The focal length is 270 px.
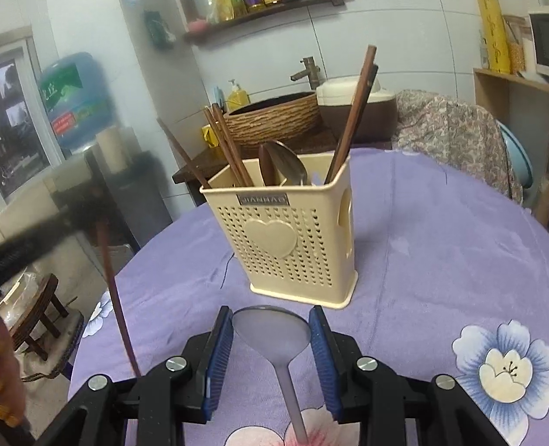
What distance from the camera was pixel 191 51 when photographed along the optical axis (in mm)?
1077

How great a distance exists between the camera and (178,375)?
67 millimetres

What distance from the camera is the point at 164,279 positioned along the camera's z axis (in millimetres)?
411

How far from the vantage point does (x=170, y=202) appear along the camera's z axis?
114.5cm

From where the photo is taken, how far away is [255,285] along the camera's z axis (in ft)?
1.101

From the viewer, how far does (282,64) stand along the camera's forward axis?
1.053 m

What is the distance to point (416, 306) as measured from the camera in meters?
0.251

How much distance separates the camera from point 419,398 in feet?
0.188

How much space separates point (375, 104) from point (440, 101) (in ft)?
0.670

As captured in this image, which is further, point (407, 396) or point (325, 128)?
point (325, 128)

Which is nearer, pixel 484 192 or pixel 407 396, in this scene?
pixel 407 396

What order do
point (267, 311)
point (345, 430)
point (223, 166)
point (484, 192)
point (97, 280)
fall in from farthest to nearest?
point (97, 280) → point (223, 166) → point (484, 192) → point (345, 430) → point (267, 311)

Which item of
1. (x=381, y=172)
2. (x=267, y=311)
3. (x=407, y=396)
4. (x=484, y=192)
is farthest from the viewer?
(x=381, y=172)

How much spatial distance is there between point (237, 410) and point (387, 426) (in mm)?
217

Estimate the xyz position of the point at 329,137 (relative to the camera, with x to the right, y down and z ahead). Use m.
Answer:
(0.176, -0.276, 0.821)

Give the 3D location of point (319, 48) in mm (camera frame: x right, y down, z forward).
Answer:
(193, -758, 969)

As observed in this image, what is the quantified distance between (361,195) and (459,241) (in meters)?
0.197

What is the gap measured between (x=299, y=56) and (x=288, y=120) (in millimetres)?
463

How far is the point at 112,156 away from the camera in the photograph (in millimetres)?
804

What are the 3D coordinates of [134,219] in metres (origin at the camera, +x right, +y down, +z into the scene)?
(-0.561, -0.024, 0.978)

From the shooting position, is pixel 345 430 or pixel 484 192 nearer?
pixel 345 430

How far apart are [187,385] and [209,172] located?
0.919 meters

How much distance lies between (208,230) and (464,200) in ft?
1.528
